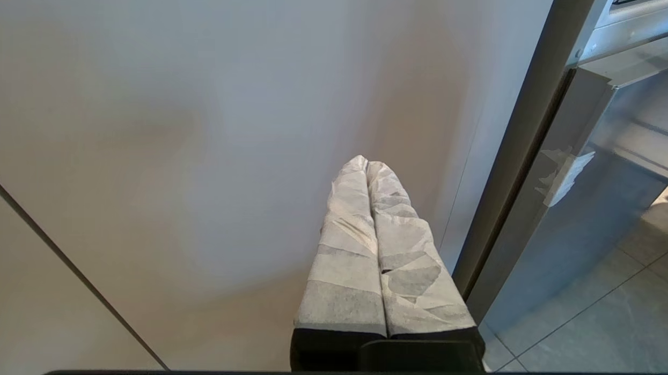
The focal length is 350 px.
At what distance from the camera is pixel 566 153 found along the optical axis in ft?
1.544

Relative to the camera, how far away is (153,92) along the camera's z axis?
0.238 metres

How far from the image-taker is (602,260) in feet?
3.680

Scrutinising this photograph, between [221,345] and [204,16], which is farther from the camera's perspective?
[221,345]

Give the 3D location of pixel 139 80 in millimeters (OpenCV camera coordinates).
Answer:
(-128, -70, 230)

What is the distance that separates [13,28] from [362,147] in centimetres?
27.4

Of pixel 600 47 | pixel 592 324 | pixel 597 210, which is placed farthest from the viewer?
pixel 592 324

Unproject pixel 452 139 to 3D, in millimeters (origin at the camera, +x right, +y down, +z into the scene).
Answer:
(148, -61, 443)

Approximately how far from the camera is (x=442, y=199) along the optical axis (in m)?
0.526

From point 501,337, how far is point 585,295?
302 mm

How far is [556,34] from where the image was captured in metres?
0.426

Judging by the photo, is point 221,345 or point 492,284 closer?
point 221,345

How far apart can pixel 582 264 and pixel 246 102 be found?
106.0 centimetres

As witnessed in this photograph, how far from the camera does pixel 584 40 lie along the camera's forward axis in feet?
1.391

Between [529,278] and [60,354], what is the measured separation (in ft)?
2.601

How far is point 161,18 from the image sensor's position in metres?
0.215

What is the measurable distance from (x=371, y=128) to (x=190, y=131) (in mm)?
174

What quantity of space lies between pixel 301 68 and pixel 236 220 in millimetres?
159

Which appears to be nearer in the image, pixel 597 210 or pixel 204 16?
pixel 204 16

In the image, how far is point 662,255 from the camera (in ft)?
3.713

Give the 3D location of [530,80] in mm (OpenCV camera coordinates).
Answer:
(263, -143, 469)

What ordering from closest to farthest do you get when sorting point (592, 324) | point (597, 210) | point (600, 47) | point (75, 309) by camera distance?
point (75, 309) < point (600, 47) < point (597, 210) < point (592, 324)

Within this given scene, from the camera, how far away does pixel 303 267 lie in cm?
45.0
